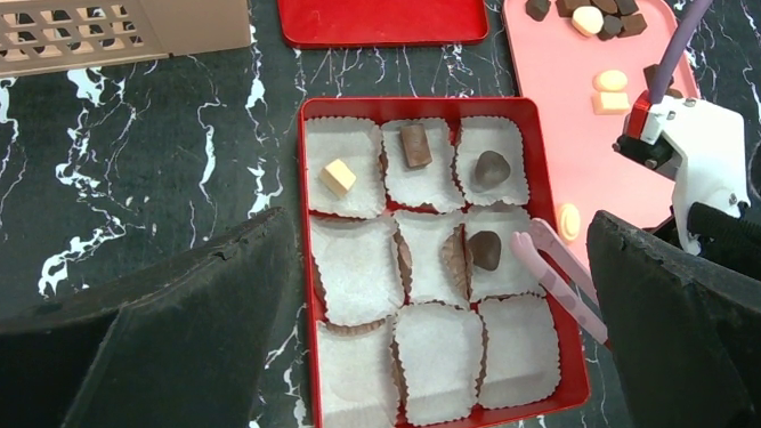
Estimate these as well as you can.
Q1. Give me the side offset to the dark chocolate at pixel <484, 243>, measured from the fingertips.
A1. 34 mm right.

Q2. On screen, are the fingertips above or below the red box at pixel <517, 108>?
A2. Below.

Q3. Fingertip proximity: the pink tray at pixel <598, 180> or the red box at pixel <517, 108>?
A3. The red box.

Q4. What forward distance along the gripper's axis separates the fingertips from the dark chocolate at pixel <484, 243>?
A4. Roughly 131 mm.

